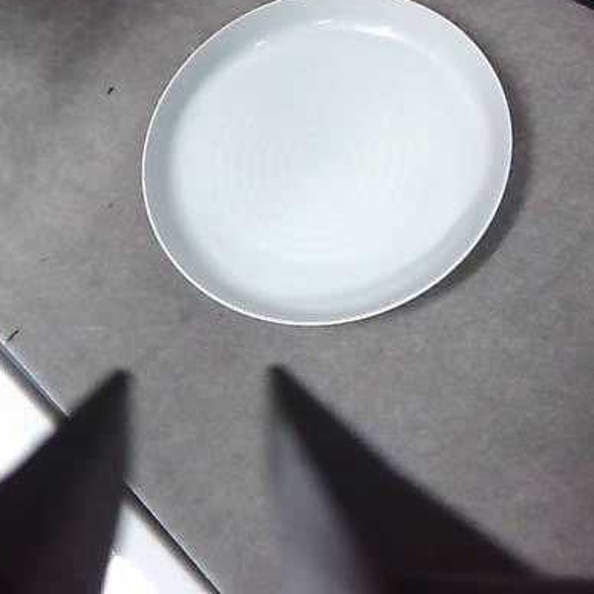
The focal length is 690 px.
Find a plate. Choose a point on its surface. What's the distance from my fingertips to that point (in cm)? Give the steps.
Where the fingertips would meet: at (201, 390), depth ≈ 12.3 cm
Plate: at (329, 155), depth ≈ 36.2 cm
Forward = object depth − fingertip depth = 36.2 − 12.3 = 23.9 cm
Right of the fingertips ≈ 6.9 cm
Down from the fingertips ≈ -6.6 cm
Straight-line distance = √(forward² + right² + down²) = √(23.9² + 6.9² + (-6.6)²) = 25.7 cm
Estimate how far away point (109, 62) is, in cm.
43.4
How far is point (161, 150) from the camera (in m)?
0.39
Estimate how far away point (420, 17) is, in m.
0.36
